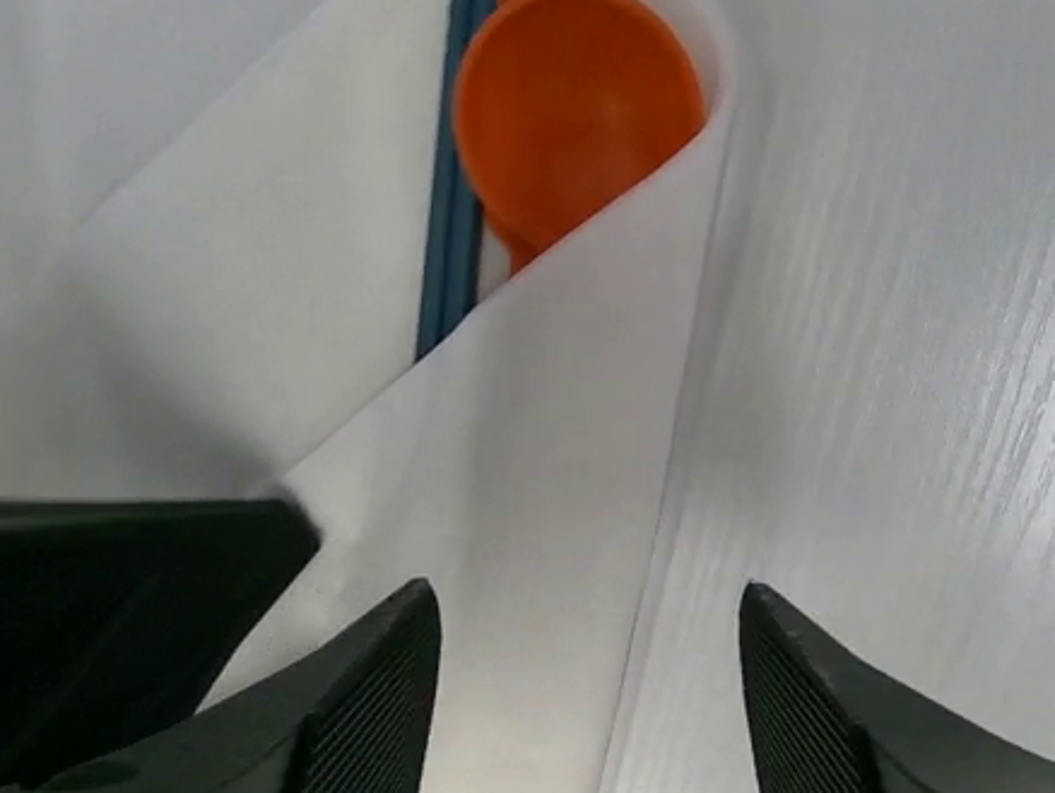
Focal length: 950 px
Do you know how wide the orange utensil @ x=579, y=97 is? roughly 3.9 centimeters
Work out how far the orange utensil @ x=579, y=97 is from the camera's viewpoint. roughly 15.8 centimeters
